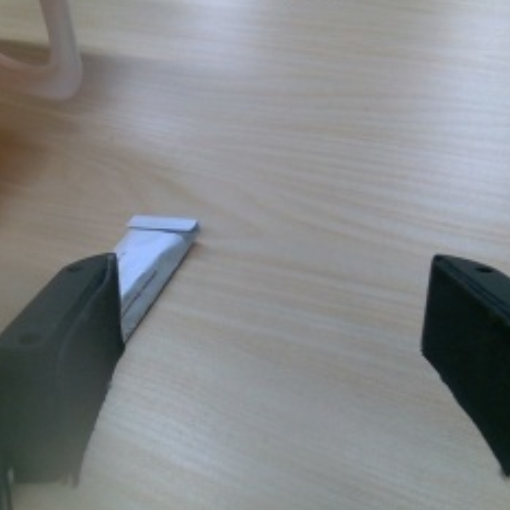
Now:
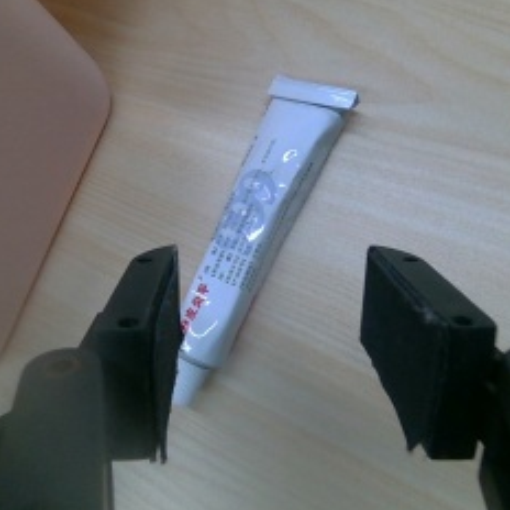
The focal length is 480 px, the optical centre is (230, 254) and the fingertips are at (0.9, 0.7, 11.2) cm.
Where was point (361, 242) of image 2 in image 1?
[201, 344]
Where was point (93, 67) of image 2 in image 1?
out of view
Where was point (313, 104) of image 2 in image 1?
[162, 230]
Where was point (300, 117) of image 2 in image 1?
[150, 239]
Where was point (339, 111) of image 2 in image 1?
[183, 234]
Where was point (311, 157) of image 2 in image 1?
[155, 265]
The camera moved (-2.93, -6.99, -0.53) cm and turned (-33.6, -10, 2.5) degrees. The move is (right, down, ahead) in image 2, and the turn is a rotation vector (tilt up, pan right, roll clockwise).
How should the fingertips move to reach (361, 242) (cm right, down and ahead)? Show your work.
Match in image 1: (201, 344)
Lens distortion: small
With the camera's turn undone = (201, 344) rotated by (33.6, 10, -2.5) degrees = (286, 49)
Shift in y = 49 - 242 = -193 px
Pixels from centre = 49 - 254 = -205 px
Depth = (focal length * move down - pixels from centre * move ahead) / shift = (480 * (-6.99) - (-205) * (-0.53)) / (-193) = (-3355.2 - 108.65) / (-193) = -3463.85 / (-193) = 17.9 cm
Right of the camera = (x - centre x) * depth / focal length = (361 - 230) * 17.9 / 480 = 4.9 cm
Down from the camera = (y - centre y) * depth / focal length = (242 - 254) * 17.9 / 480 = -0.4 cm
Offset = (right, down, depth) - fingertips = (4.9, -0.4, 17.9) - (0.9, 0.7, 11.2) = (4.0, -1.1, 6.7) cm
Between the fingers? no
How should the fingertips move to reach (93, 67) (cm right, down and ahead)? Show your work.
Match in image 1: out of view, so can't triangulate
Depth by eye ≈ 19.2 cm
Right of the camera = (x - centre x) * depth / focal length = (93 - 230) * 19.2 / 480 = -5.5 cm
Down from the camera = (y - centre y) * depth / focal length = (67 - 254) * 19.2 / 480 = -7.5 cm
Offset = (right, down, depth) - fingertips = (-5.5, -7.5, 19.2) - (0.9, 0.7, 11.2) = (-6.4, -8.2, 8.0) cm
Between the fingers? no
